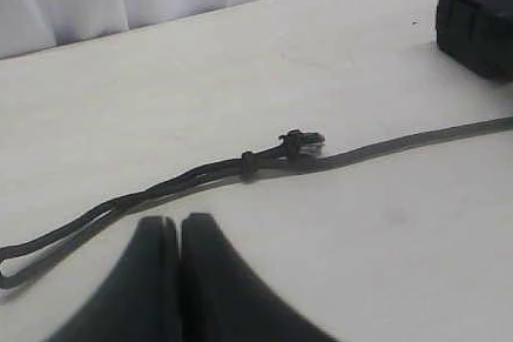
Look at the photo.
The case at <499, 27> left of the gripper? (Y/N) N
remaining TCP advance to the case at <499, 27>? Approximately 34.2 cm
